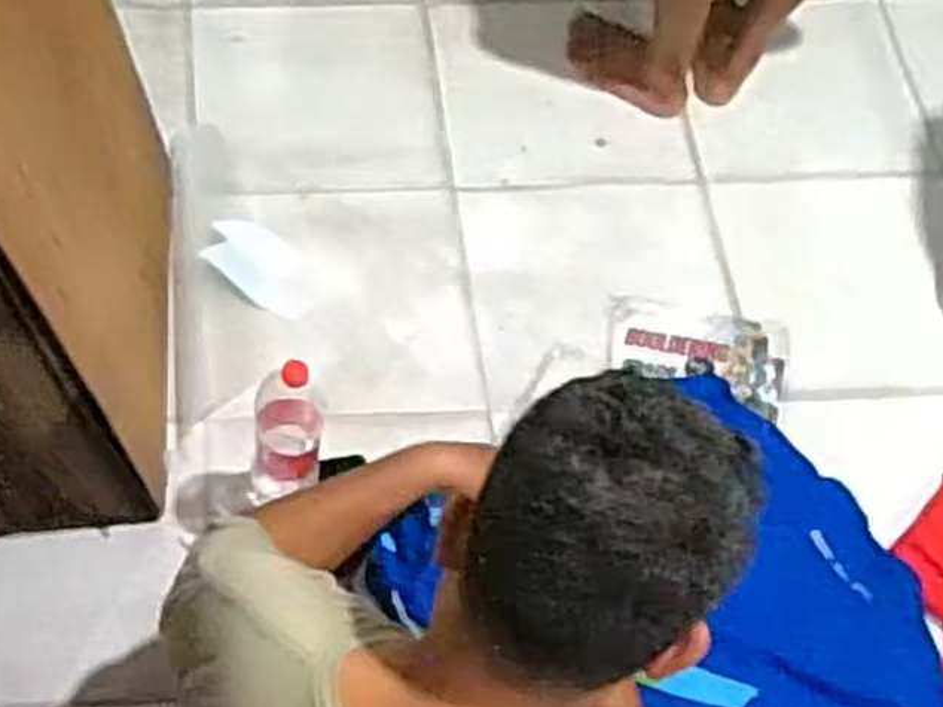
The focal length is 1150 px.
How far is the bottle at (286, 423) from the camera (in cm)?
140.2
